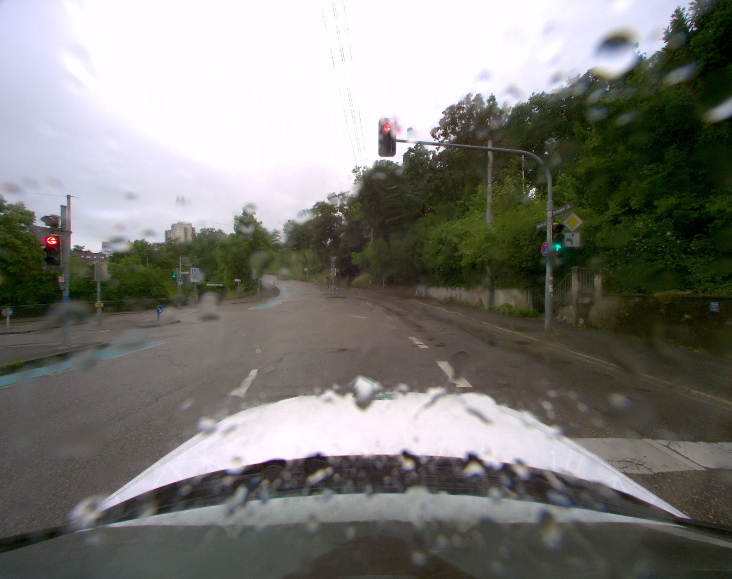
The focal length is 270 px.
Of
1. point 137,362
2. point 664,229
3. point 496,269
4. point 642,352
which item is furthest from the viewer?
point 496,269

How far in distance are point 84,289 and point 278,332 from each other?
23245mm

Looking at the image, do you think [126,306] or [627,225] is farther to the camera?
[126,306]

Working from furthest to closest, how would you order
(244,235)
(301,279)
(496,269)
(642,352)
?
(301,279)
(244,235)
(496,269)
(642,352)

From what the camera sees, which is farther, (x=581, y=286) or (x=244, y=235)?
(x=244, y=235)

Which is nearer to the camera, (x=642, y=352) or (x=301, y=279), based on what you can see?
(x=642, y=352)

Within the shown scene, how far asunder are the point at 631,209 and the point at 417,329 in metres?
7.12

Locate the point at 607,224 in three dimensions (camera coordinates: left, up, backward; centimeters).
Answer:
(-729, 194, -843)

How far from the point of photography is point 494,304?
49.4 ft

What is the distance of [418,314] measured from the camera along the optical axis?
14319 mm

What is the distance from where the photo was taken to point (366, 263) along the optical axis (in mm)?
40472

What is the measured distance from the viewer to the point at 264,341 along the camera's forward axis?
7.94m

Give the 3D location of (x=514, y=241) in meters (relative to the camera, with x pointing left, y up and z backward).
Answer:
(-6.26, 1.99, -11.98)

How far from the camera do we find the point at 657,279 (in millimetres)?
6954

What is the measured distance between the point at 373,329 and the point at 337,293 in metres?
25.0

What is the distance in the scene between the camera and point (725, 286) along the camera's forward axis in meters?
5.67

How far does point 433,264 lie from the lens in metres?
20.5

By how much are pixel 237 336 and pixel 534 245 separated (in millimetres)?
11482

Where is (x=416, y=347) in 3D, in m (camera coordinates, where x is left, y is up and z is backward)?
(-1.13, -1.48, -6.87)

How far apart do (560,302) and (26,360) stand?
17141mm

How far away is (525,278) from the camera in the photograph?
1238cm

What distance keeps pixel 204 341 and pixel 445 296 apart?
18.1m

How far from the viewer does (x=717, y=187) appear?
662cm
